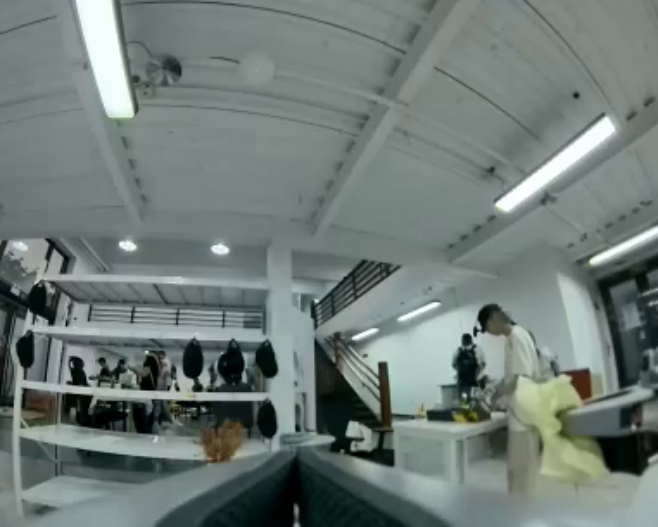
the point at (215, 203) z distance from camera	2581 millimeters
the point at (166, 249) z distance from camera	4465 millimeters
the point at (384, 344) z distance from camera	6139 millimeters
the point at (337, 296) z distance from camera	6975 millimeters
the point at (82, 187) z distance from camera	1905 millimeters
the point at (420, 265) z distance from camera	3632 millimeters
